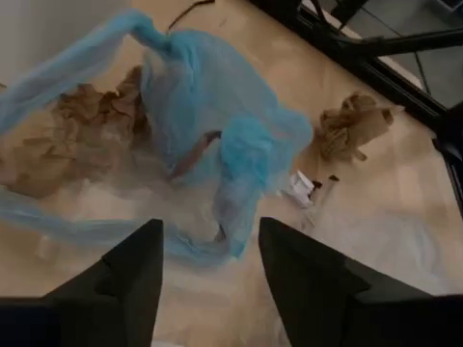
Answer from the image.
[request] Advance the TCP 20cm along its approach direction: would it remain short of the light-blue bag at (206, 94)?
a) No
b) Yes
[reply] a) No
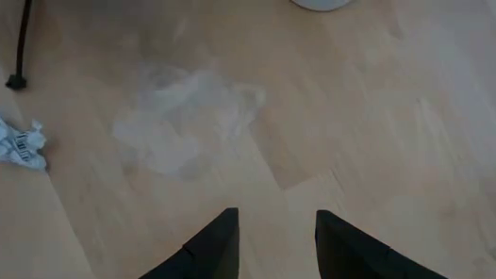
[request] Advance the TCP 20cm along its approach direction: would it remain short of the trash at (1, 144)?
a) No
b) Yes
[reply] a) No
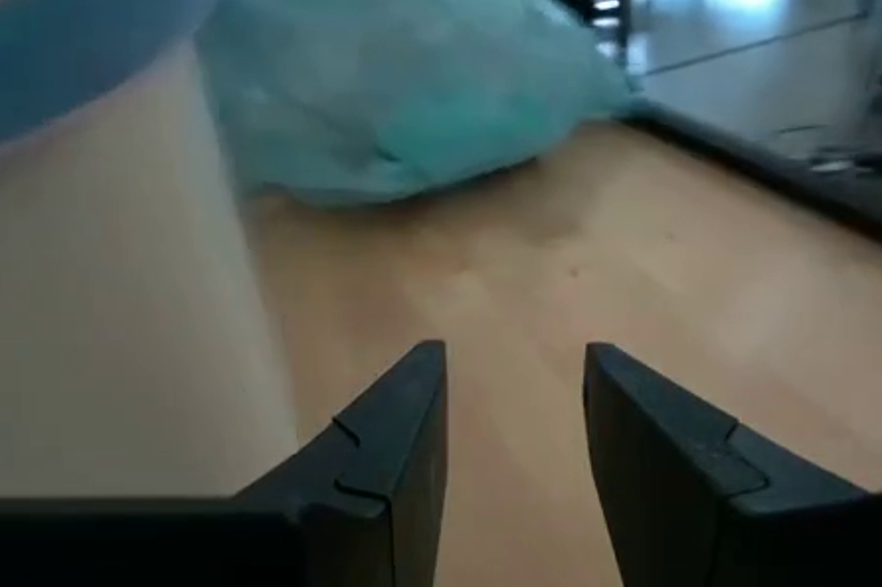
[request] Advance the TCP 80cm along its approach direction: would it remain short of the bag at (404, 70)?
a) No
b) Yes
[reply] a) No
